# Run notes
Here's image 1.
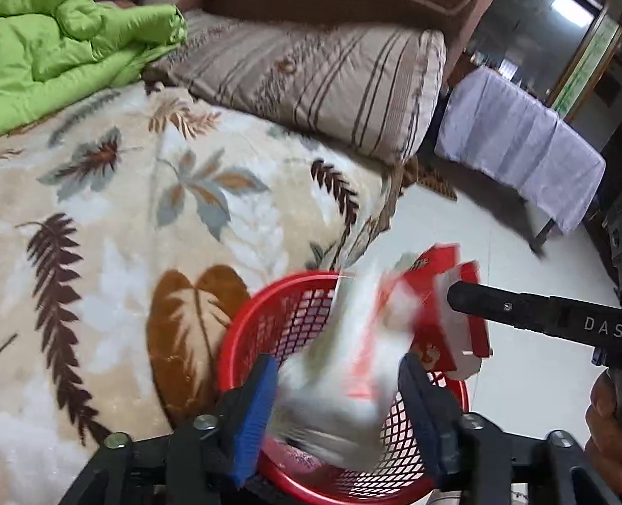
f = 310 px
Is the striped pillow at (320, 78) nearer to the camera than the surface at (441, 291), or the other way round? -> surface at (441, 291)
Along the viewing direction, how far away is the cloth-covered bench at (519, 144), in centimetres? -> 142
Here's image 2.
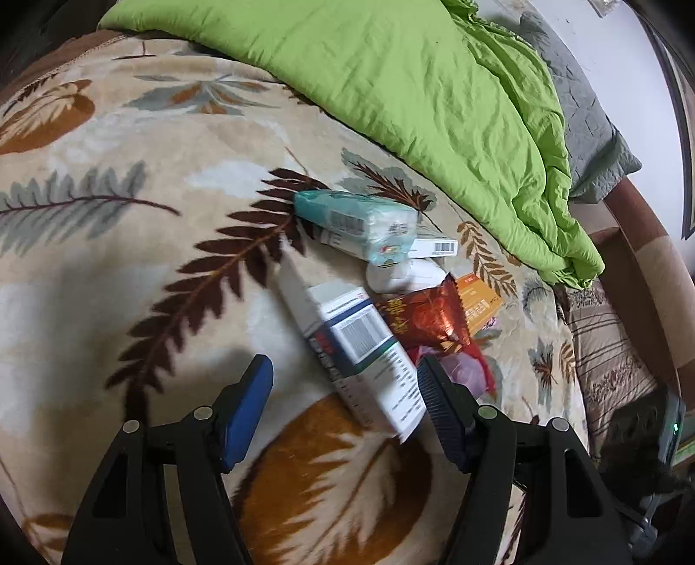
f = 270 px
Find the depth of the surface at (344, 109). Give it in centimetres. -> 31
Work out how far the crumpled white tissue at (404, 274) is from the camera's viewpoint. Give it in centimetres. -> 19
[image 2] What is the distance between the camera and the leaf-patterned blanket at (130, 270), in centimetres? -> 10
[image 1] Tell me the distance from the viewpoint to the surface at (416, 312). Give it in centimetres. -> 18
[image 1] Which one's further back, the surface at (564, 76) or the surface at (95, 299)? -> surface at (564, 76)
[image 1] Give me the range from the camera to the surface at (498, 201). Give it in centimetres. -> 192
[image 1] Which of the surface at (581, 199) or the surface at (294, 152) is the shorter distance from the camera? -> surface at (294, 152)
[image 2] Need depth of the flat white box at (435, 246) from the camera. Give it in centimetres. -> 20
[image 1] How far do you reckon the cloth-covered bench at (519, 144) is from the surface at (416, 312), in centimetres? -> 179
